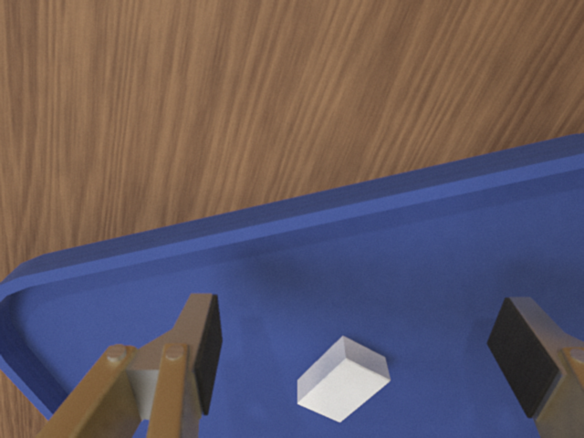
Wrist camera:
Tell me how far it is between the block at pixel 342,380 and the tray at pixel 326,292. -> Approx. 42 millimetres
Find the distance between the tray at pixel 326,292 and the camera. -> Approx. 164 millimetres
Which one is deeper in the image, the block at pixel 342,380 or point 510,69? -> The block at pixel 342,380
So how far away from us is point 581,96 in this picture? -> Approx. 126 millimetres
